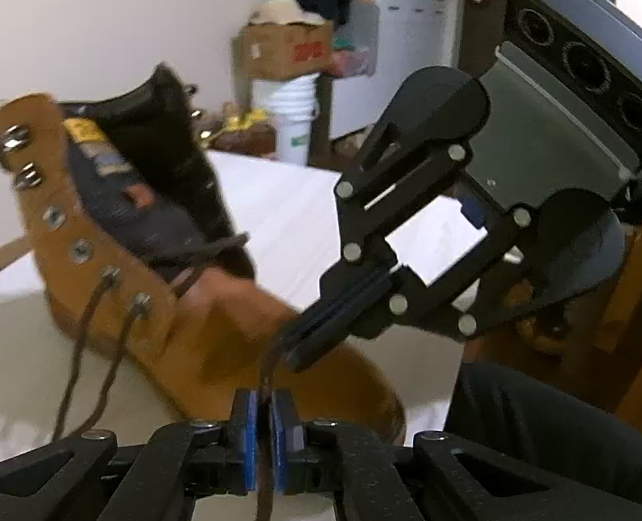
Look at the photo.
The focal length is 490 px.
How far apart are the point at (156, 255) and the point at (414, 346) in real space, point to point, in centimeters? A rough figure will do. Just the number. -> 20
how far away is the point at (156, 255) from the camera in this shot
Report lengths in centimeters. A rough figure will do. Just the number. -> 22
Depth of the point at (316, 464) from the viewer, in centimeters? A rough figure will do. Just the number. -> 9
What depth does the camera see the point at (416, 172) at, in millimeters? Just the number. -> 187
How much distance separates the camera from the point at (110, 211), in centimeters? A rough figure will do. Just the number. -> 22
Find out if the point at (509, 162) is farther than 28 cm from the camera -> Nope.
